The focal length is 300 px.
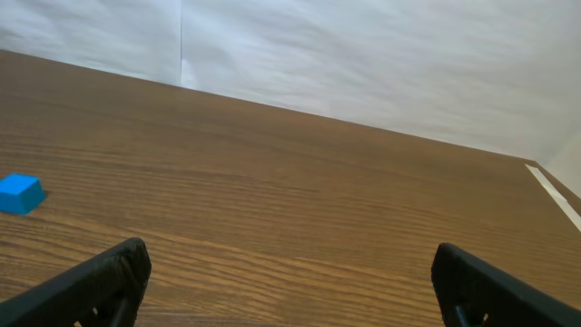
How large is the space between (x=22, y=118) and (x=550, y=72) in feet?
2.916

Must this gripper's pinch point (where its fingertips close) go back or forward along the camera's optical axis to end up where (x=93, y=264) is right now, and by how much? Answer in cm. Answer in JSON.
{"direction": "back", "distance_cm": 2.1}

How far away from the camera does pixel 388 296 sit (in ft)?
0.961

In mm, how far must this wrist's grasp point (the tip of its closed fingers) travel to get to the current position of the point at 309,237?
245

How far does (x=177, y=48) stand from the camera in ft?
1.879

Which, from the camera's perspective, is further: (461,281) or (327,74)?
(327,74)

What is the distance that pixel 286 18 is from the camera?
1.745 ft

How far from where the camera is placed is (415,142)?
621 mm

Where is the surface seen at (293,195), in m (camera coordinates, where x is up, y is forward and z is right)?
(-0.039, 0.396, 0.006)

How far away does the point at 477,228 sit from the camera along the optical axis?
0.418 metres

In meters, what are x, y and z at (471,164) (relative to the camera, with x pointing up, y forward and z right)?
(0.004, 0.585, 0.361)

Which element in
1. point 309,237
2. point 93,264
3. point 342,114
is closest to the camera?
point 93,264

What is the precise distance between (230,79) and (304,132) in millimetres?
191

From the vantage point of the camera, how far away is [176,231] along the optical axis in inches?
12.11

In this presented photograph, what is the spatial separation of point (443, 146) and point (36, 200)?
2.220 feet

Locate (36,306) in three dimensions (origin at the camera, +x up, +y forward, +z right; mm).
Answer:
(-29, 61, -52)

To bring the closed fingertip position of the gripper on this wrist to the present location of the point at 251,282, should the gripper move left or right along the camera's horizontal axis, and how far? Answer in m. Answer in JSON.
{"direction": "left", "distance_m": 0.035}

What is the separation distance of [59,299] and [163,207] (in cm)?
28.2

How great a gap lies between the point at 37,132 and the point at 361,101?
0.540 metres

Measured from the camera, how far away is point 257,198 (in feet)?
1.235

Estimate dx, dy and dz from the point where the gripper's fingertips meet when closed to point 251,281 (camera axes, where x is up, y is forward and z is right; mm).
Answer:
(-76, 177, -36)

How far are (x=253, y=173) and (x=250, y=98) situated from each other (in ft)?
0.837

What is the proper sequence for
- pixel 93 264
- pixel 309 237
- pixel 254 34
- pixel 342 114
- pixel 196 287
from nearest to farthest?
pixel 93 264 → pixel 196 287 → pixel 309 237 → pixel 254 34 → pixel 342 114

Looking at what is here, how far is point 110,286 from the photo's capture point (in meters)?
0.079

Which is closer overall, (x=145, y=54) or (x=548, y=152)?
(x=145, y=54)

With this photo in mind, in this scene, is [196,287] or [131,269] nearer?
[131,269]

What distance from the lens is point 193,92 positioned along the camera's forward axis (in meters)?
0.605
